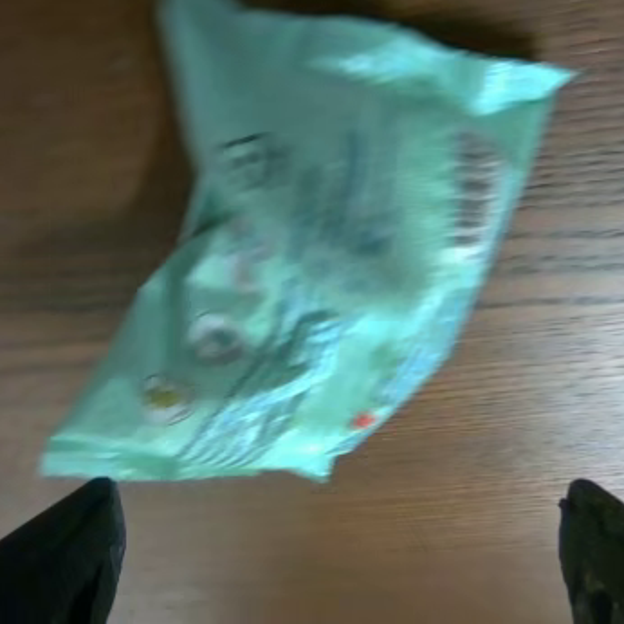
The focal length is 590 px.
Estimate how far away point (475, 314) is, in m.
0.163
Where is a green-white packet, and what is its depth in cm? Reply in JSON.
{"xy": [365, 128], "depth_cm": 11.5}
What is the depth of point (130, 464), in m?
0.139
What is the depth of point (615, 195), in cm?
14.5
